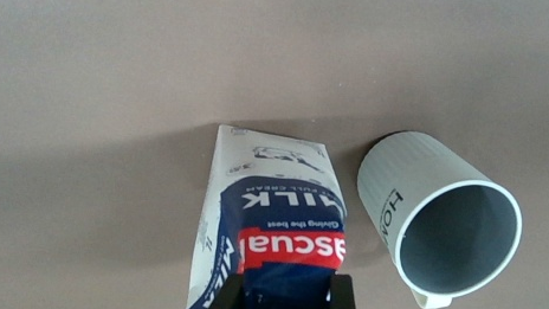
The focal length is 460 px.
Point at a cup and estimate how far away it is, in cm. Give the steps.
Location: (475, 239)
Endpoints: (400, 133), (483, 284)
Size in pixels = sqrt((483 - 400)^2 + (284 - 133)^2) = 172 px
True size ≈ 11.8 cm
Distance = focal length * true size / size in pixels = 460 * 11.8 / 172 = 31.6 cm
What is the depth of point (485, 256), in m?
0.306
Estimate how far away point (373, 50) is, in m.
0.324
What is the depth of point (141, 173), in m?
0.323
